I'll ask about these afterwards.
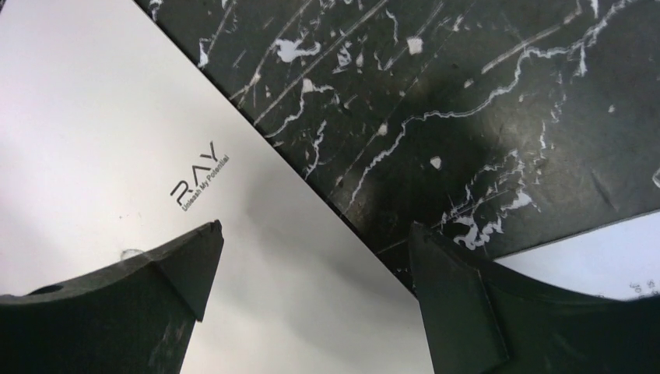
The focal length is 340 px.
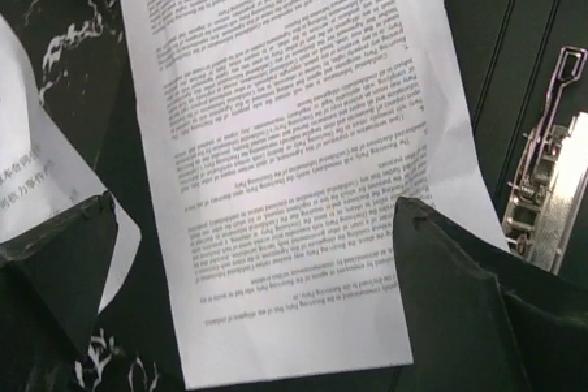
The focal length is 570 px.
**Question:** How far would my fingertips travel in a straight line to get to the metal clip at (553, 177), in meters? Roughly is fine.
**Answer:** 0.16 metres

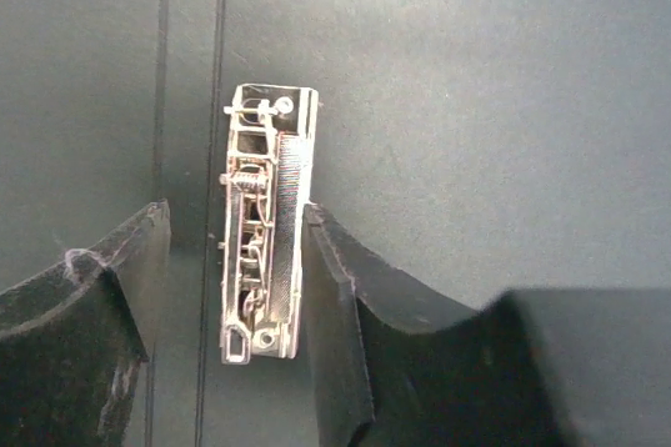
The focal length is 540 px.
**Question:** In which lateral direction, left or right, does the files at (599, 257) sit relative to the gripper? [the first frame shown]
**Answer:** right

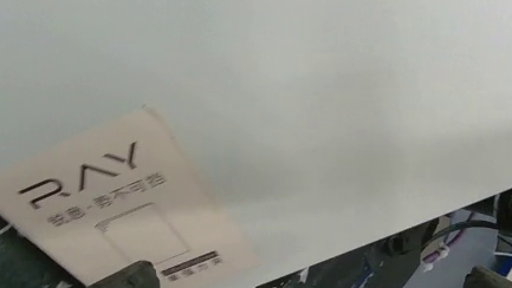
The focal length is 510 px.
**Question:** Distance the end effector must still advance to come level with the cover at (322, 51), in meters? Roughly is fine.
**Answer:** 0.05 metres

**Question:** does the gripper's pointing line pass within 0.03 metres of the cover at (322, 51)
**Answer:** no

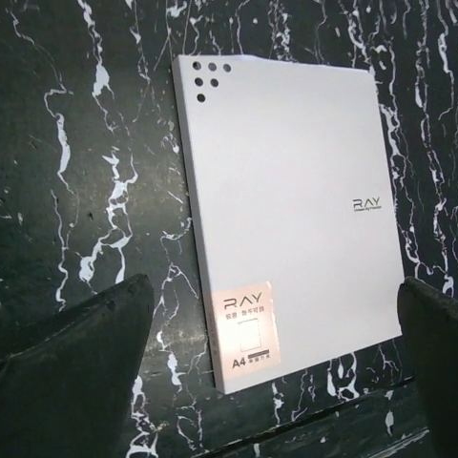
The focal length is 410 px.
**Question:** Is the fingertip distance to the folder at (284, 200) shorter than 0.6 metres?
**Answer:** yes

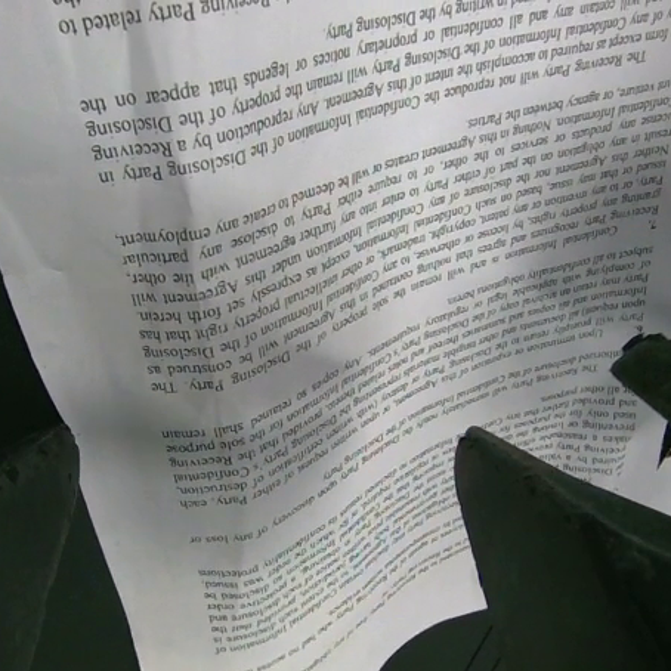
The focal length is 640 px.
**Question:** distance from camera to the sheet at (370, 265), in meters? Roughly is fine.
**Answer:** 0.16 metres

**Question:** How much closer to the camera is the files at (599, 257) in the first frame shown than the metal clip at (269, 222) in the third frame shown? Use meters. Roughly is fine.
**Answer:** 0.06 metres

